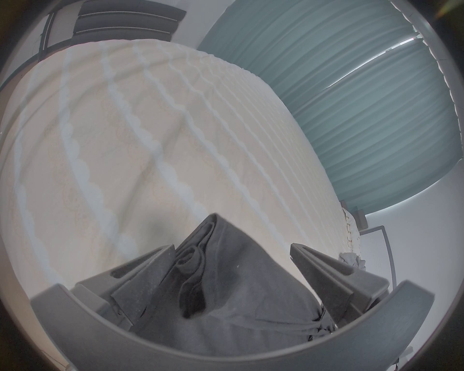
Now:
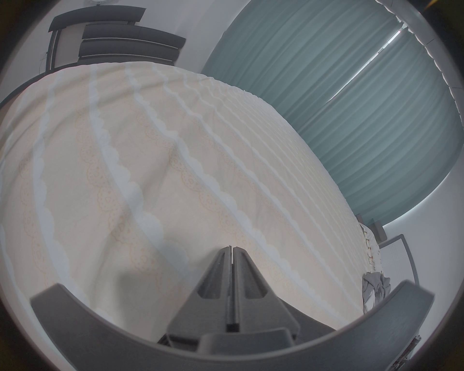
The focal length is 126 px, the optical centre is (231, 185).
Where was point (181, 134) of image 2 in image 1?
[187, 108]
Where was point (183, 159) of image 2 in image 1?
[189, 127]
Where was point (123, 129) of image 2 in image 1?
[141, 101]
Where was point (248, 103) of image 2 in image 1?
[245, 82]
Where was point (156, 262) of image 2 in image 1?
[172, 196]
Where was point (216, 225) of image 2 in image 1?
[213, 176]
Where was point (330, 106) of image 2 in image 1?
[328, 93]
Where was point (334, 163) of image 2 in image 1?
[325, 148]
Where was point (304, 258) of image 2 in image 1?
[282, 216]
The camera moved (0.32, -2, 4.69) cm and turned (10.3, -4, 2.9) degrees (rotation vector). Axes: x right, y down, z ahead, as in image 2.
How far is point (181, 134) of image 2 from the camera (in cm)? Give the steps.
Match in image 1: (187, 108)
Lens distortion: too large to triangulate
Depth: about 15.4 cm
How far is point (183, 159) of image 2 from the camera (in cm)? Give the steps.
Match in image 1: (189, 127)
Lens distortion: too large to triangulate
Depth: about 13.6 cm
